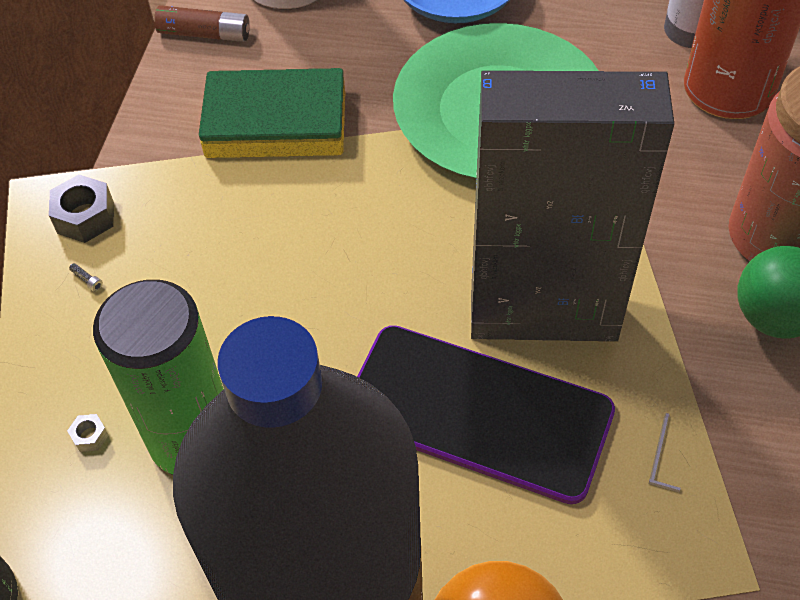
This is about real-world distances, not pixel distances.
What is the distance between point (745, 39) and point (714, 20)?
24mm

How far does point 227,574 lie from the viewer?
1.223 feet

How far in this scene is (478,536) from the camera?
2.044ft

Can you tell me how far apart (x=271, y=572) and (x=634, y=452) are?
33.6cm

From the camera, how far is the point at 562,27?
0.85 meters

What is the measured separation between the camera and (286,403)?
32.4 cm

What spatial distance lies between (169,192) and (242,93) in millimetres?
89

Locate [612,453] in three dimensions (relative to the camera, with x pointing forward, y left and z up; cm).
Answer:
(64.9, -12.5, -9.0)

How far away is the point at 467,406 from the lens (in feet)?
2.17

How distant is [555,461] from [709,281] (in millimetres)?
172

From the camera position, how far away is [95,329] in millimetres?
551

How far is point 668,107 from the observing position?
53.2 cm

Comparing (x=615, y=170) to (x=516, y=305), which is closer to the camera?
(x=615, y=170)

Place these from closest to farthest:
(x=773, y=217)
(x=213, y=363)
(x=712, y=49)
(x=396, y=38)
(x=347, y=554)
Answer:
(x=347, y=554), (x=213, y=363), (x=773, y=217), (x=712, y=49), (x=396, y=38)

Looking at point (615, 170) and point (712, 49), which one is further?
point (712, 49)

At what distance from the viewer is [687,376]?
677 millimetres

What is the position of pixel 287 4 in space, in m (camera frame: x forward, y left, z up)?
(0.863, 0.088, 0.232)
